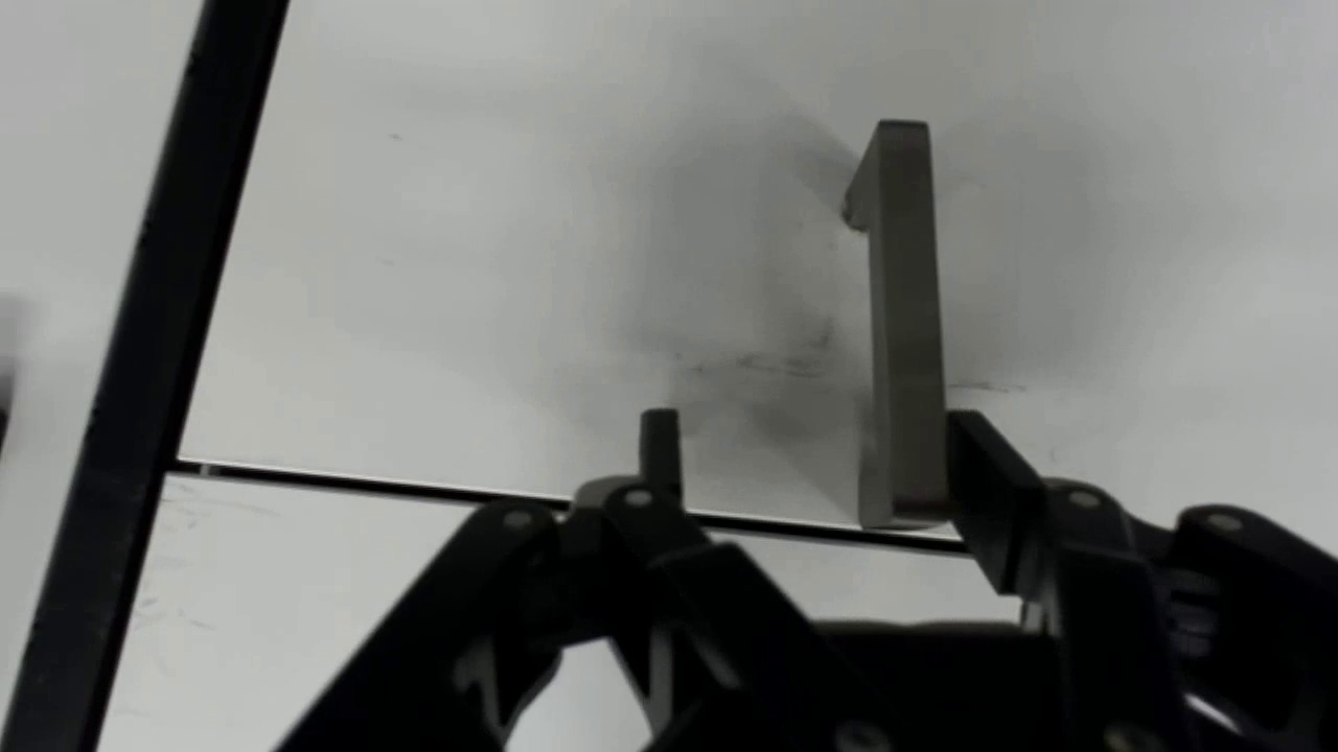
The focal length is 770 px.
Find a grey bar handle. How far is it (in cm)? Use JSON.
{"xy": [908, 312], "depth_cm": 16.1}
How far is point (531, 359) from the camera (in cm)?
19.1
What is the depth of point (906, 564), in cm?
18.5
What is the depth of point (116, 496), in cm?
18.2
